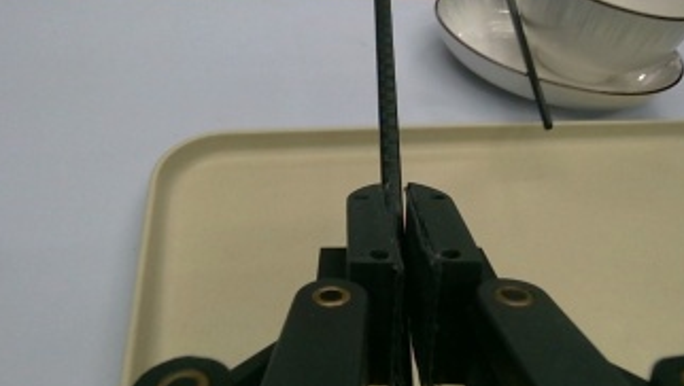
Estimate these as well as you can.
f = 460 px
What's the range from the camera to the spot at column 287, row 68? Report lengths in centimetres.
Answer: 31.3
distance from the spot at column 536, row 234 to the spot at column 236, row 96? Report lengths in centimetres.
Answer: 18.7
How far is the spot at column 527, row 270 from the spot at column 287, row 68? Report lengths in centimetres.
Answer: 20.1
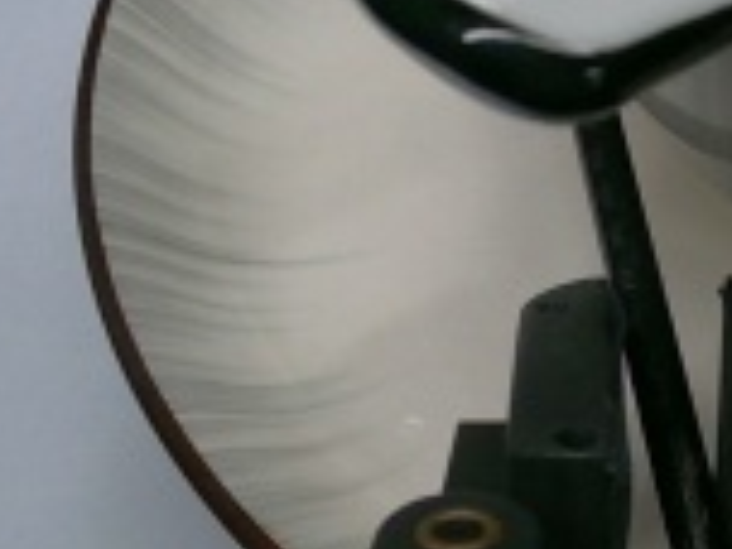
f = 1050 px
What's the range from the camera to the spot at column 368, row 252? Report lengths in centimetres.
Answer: 14.0
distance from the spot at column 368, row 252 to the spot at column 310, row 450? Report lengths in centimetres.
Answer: 3.4
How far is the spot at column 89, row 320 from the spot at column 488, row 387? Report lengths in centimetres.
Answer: 6.0
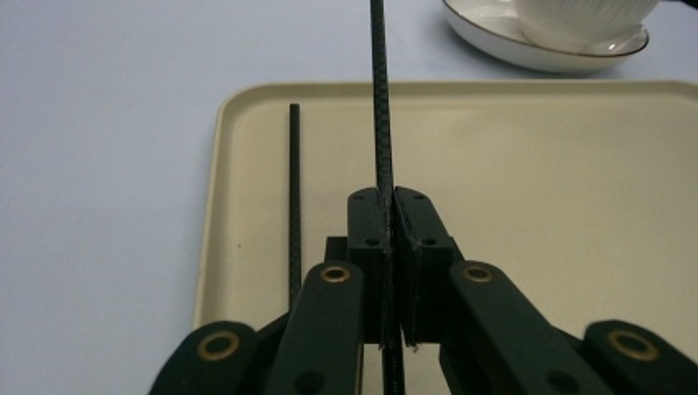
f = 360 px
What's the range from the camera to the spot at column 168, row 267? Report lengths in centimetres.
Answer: 15.1
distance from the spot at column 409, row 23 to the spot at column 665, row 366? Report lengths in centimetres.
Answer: 35.4
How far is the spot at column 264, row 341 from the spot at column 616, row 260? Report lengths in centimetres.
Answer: 18.5
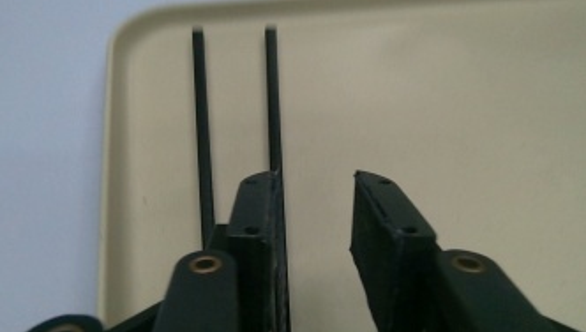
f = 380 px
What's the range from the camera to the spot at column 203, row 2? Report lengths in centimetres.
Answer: 21.2
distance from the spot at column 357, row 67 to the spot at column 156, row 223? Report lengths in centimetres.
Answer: 13.0
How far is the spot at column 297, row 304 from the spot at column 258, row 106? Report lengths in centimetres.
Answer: 9.5
